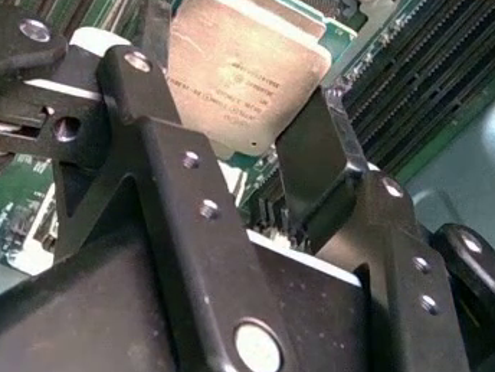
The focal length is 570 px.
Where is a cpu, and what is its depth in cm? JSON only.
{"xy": [253, 91], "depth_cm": 14.3}
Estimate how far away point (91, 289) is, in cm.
6.3
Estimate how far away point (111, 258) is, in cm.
6.9
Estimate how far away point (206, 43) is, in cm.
13.7
